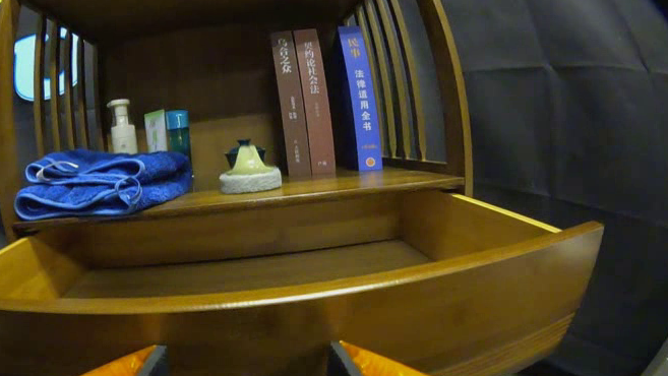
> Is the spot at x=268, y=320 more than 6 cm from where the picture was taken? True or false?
True.
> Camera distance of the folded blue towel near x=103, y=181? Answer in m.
From the lens, the folded blue towel near x=103, y=181 is about 0.270 m away.
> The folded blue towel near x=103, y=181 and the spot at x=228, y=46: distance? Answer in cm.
The vector from the folded blue towel near x=103, y=181 to the spot at x=228, y=46 has a length of 46.2 cm.
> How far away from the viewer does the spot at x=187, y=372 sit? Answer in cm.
In camera coordinates, the spot at x=187, y=372 has a depth of 11.9 cm.
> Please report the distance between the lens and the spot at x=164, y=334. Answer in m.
The camera is separated from the spot at x=164, y=334 by 0.114 m.
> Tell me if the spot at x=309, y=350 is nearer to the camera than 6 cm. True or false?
False.
